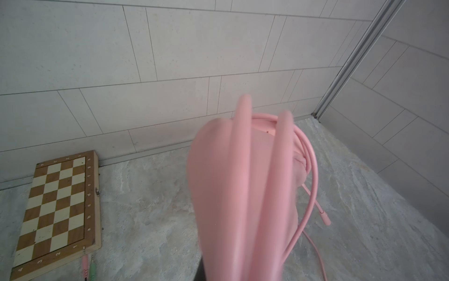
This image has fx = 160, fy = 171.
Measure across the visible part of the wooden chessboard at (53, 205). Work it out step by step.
Physical size ≈ 24.0 cm
Opposite edges: (51, 160), (56, 267)
Size in pixels = √((56 − 51)² + (267 − 160)²) = 107 px
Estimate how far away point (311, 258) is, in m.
0.36
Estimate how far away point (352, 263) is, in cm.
36.2
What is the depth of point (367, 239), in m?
0.40
